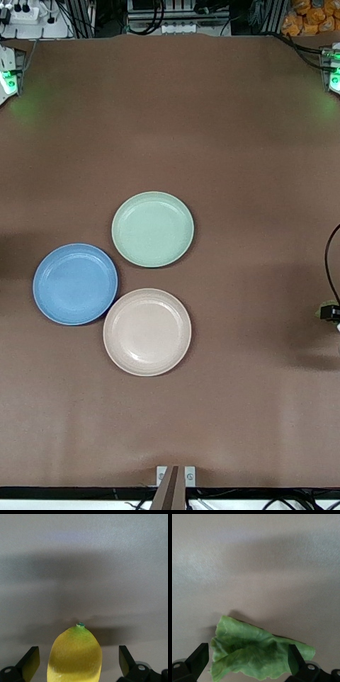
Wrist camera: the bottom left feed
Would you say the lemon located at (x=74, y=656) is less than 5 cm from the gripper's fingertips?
Yes
